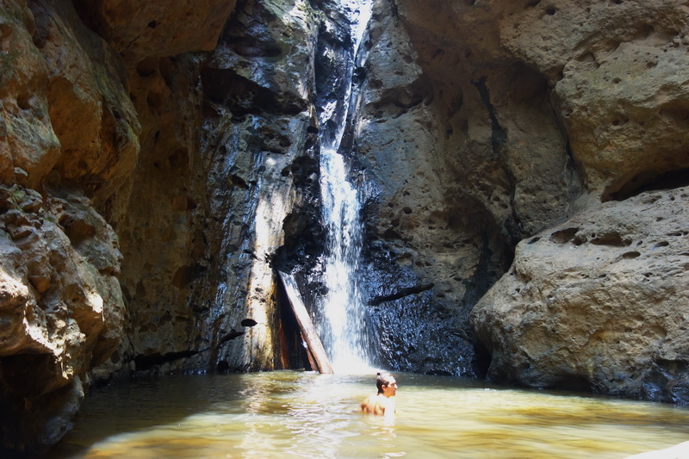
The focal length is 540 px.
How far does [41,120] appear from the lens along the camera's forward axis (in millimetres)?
3266

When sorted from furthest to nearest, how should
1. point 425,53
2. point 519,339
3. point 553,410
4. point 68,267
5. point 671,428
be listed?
point 425,53 → point 519,339 → point 553,410 → point 671,428 → point 68,267

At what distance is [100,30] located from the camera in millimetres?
4863

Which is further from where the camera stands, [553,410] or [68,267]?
[553,410]

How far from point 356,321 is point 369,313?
31cm

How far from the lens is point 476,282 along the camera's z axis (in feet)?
35.3

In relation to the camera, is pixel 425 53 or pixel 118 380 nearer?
pixel 118 380

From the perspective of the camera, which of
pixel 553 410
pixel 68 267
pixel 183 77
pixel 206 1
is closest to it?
pixel 68 267

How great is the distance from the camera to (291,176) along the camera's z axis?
37.7 feet

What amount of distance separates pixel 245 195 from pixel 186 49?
413 centimetres

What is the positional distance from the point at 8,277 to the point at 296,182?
9.43m

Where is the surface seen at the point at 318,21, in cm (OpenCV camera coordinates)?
(-74, -588, 1534)

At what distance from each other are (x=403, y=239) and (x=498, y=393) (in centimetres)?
561

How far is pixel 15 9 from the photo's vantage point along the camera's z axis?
3178 mm

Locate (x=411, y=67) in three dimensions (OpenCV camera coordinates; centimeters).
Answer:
(162, -394, 1316)

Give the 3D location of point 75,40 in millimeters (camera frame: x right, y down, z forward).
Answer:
(-2012, -1410, 4047)

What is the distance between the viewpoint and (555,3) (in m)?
8.70

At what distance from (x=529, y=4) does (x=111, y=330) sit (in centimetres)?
831

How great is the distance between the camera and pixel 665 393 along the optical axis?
19.5 ft

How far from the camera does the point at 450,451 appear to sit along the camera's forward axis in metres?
3.29

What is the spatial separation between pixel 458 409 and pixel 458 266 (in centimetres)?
616

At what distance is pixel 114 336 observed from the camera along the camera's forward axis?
13.1 feet

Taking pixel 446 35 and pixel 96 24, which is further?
pixel 446 35
